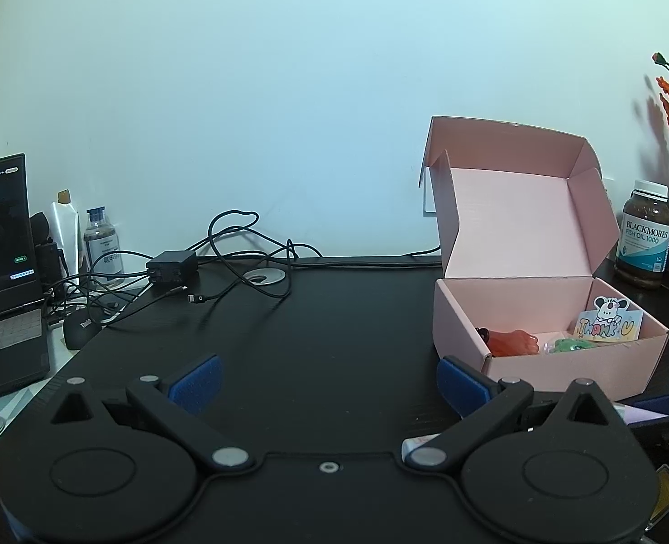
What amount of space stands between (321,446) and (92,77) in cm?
71.3

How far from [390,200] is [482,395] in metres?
0.456

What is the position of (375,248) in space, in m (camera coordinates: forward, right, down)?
(0.543, 0.067, -0.037)

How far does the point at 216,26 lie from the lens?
1.417 feet

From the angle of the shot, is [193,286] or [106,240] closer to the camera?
[193,286]

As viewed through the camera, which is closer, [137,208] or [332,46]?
[332,46]

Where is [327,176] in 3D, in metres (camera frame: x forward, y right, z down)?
(0.512, -0.011, -0.147)

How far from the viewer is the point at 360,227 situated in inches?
21.04

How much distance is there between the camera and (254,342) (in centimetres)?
29.7

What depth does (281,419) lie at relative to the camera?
0.204m

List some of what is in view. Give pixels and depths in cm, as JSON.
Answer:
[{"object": "black desk", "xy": [310, 326], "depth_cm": 32.6}, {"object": "open pink cardboard box", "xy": [562, 369], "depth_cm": 16.0}]

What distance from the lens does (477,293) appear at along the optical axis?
271mm

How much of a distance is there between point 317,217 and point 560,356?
0.426 m

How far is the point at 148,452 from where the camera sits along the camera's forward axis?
0.055 metres

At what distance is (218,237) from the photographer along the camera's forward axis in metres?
0.541

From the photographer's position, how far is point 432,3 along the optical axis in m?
0.414

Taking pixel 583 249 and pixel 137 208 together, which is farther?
pixel 137 208

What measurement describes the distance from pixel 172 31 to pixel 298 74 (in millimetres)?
255
